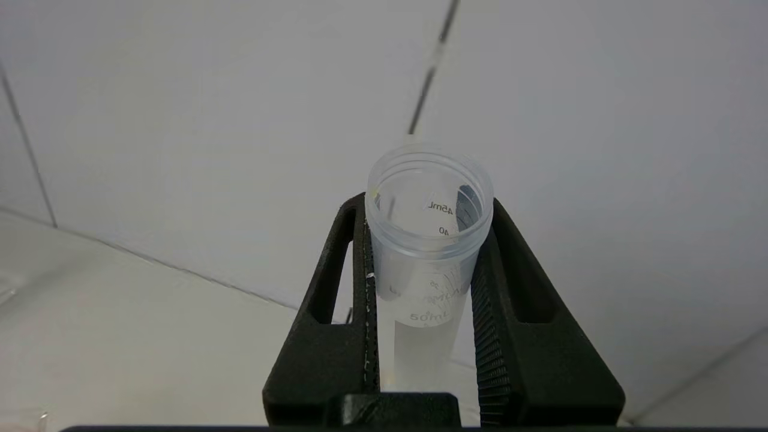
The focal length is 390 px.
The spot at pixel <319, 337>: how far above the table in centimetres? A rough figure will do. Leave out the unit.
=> 33
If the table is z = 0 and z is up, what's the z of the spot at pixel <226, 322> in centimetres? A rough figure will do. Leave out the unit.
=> 0
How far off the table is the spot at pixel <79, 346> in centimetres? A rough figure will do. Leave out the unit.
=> 0
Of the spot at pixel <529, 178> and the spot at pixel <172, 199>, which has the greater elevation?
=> spot at pixel <529, 178>
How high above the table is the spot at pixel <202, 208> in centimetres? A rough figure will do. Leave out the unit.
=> 11
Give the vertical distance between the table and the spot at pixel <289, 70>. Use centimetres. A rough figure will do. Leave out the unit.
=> 30
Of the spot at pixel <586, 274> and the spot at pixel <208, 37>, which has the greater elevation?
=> spot at pixel <208, 37>
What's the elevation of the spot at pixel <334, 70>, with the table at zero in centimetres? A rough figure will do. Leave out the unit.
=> 31
